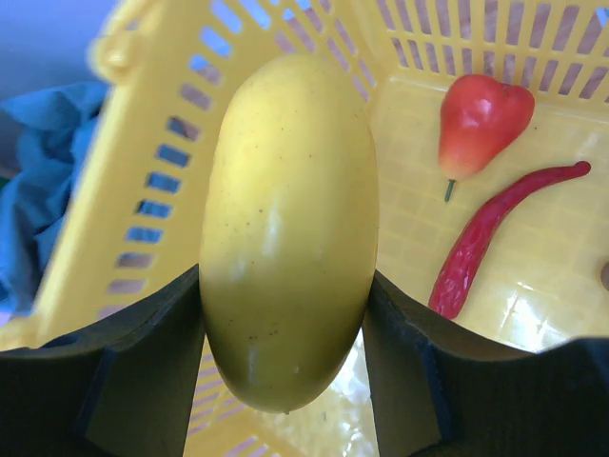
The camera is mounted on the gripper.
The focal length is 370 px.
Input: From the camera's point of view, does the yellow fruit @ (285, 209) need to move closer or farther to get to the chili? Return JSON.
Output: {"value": "farther"}
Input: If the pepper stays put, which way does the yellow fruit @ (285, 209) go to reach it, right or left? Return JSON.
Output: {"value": "right"}
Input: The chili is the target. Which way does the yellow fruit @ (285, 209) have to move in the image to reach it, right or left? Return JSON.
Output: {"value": "right"}
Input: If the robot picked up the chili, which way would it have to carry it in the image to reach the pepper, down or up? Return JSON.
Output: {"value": "up"}
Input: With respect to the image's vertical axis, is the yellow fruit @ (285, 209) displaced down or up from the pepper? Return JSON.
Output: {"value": "down"}
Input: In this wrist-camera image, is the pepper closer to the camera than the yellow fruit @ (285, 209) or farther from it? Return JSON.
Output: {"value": "farther"}
